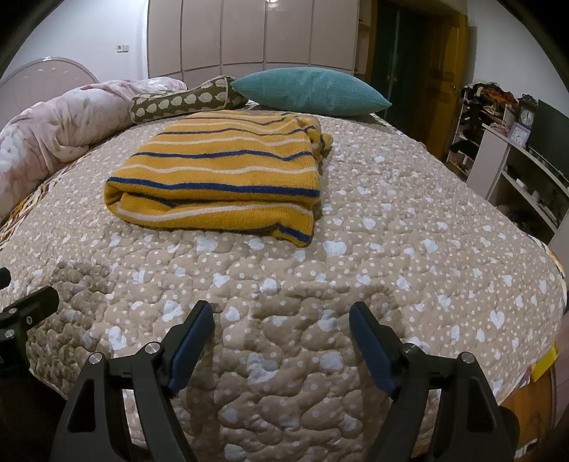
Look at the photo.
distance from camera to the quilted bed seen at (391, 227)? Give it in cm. Approx. 18.0 cm.
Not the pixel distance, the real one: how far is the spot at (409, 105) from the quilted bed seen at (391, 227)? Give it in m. Approx. 3.457 m.
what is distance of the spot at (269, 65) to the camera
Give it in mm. Approx. 1559 mm.
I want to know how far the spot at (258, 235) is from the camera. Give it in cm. Approx. 16.7 cm.
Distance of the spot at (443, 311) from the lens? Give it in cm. Approx. 12.0 cm.
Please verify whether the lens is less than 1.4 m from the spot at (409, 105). No.
